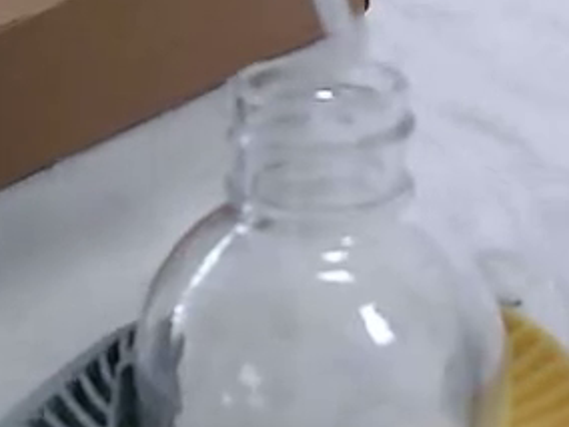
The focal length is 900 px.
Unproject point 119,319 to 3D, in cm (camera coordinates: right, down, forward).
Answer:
(-4.3, 2.7, 23.6)

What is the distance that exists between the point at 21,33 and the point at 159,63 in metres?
0.043

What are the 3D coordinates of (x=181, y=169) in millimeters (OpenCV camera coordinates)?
(-30, -13, 260)

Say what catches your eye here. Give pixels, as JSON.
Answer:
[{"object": "clear bottle", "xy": [307, 341]}]

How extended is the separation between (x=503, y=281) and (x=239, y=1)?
0.347 ft

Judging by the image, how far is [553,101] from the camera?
249 mm

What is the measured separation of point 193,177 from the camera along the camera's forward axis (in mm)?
259

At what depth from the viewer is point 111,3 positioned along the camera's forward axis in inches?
9.10

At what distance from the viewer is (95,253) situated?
0.247 m

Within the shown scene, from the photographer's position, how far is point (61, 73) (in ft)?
0.786

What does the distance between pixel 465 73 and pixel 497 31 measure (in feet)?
0.062

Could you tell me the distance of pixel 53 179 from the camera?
261 mm

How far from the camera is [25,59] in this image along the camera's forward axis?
230 millimetres

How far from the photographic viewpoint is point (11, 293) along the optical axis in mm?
242

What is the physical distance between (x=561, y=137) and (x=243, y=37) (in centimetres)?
9.5
